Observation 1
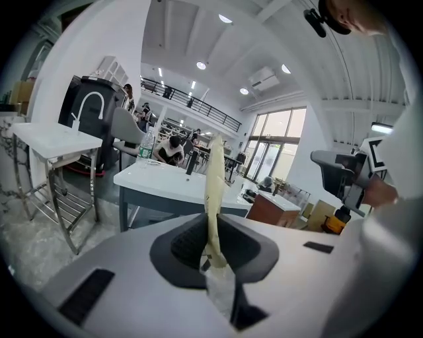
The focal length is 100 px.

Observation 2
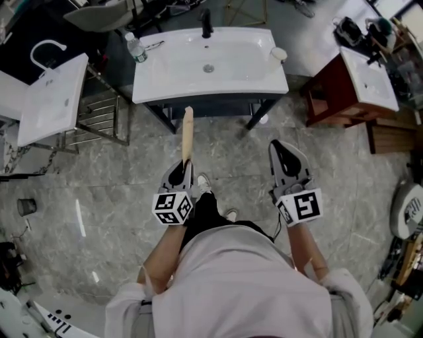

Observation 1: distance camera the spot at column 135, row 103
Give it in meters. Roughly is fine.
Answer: 2.8
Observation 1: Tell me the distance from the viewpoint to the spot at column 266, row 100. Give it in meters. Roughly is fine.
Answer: 4.5
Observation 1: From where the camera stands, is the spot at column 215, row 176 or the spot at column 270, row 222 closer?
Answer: spot at column 215, row 176
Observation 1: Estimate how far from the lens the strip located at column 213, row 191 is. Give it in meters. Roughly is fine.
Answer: 0.1
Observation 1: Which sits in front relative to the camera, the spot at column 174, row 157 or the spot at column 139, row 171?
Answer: spot at column 139, row 171
